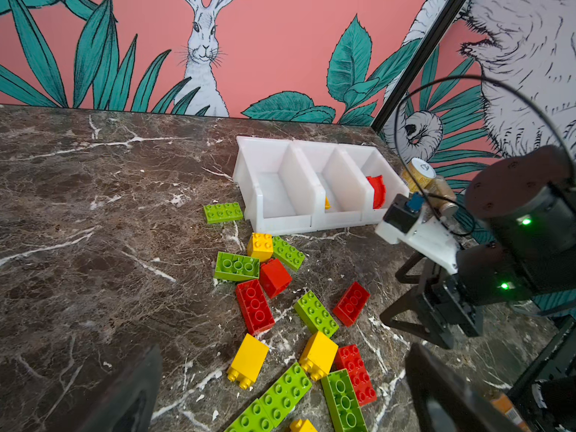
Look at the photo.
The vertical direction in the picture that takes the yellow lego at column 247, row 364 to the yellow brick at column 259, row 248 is up.
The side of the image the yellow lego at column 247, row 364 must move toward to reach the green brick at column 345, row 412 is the right.
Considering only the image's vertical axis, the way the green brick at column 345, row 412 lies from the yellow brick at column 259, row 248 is down.
